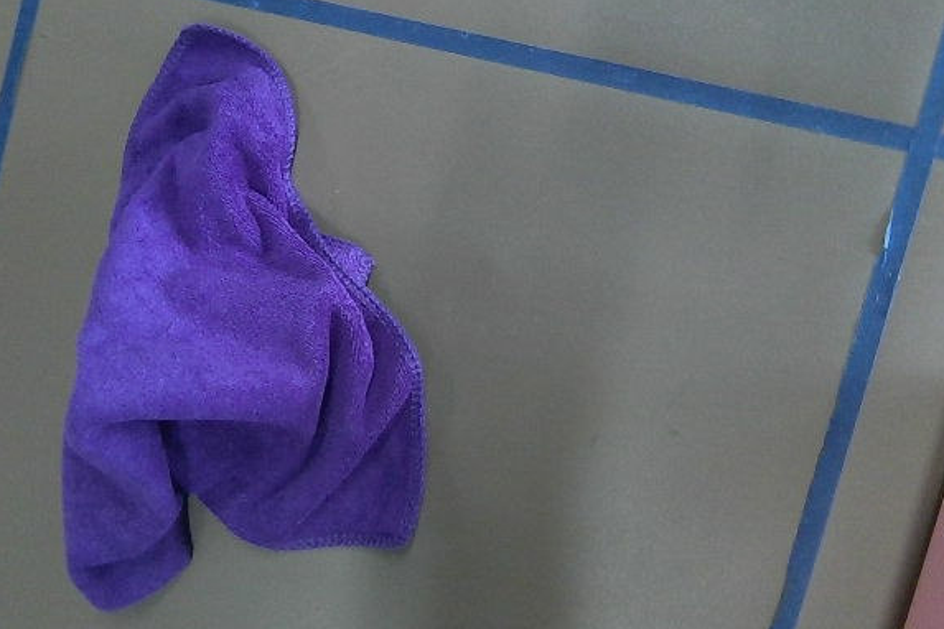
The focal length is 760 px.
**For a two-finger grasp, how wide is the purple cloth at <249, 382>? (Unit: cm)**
11.6 cm.

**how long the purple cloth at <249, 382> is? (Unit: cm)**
22.2 cm.

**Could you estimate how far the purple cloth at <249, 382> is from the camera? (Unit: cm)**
28.3 cm.

